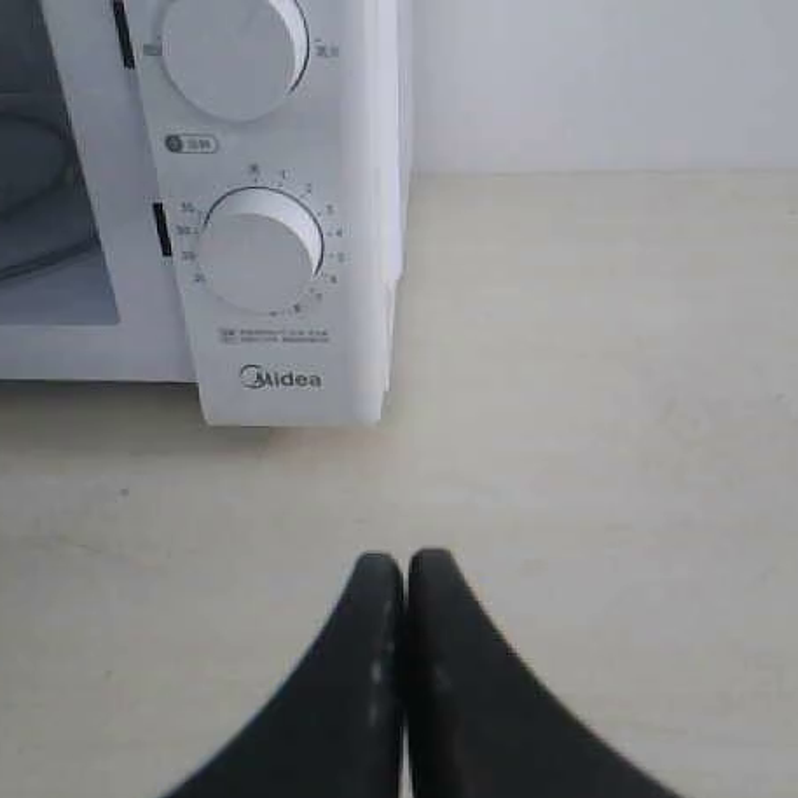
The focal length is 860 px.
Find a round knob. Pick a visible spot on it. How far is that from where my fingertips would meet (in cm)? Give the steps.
Where the fingertips would meet: at (401, 611), depth ≈ 12.0 cm
Round knob: at (236, 53), depth ≈ 27.4 cm
Forward = object depth − fingertip depth = 27.4 − 12.0 = 15.4 cm
Right of the fingertips ≈ -5.3 cm
Down from the fingertips ≈ -13.6 cm
Distance = √(forward² + right² + down²) = √(15.4² + (-5.3)² + (-13.6)²) = 21.2 cm
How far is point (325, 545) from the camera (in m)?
0.36
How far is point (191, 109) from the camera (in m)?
0.30
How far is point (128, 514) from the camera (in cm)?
37.5
